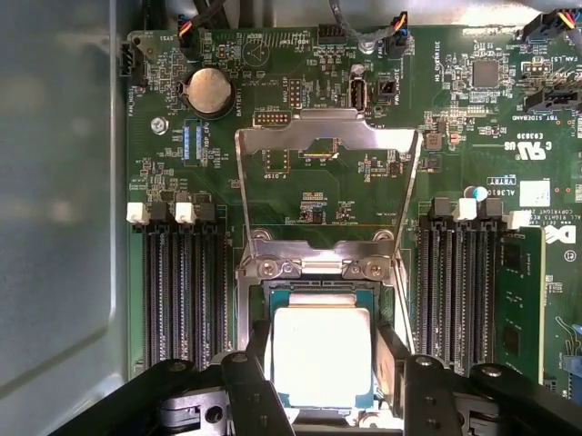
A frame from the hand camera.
* **range to the green circuit board at (326, 195):** 0.161 m.
* **the chip at (486, 70) width across:** 0.011 m.
* **camera-to-chip at (486, 70) distance:** 0.157 m.
